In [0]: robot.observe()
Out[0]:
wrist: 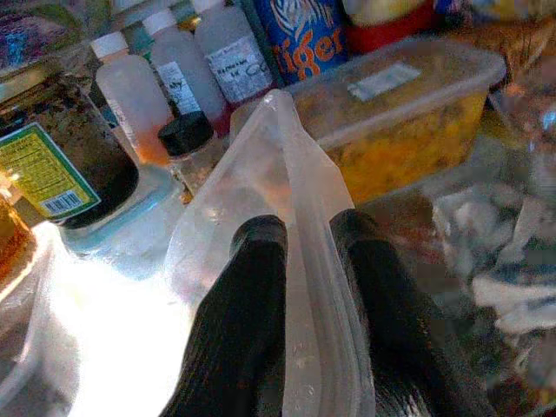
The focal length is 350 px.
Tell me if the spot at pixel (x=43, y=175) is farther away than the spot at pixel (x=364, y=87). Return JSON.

{"answer": false}

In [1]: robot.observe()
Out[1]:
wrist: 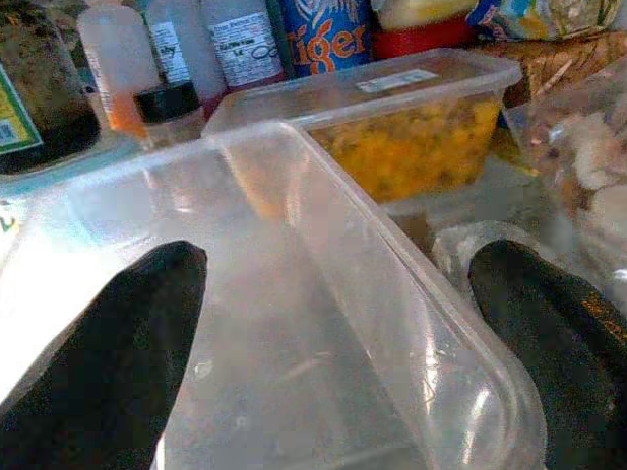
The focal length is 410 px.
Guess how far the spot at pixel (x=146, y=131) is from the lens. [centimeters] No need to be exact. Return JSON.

{"answer_cm": 26}

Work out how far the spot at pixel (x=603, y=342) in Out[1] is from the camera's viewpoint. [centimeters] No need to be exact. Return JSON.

{"answer_cm": 6}

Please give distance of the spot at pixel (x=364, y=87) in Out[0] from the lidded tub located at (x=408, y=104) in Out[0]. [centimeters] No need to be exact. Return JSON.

{"answer_cm": 5}

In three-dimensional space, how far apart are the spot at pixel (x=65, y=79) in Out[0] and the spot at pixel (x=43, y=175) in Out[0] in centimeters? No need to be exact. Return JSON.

{"answer_cm": 6}

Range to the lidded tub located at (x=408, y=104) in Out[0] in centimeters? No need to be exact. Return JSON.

{"answer_cm": 20}

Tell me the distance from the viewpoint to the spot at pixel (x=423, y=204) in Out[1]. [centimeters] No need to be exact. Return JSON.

{"answer_cm": 26}

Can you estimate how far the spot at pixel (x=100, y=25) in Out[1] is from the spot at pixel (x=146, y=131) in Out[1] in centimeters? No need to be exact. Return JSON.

{"answer_cm": 8}

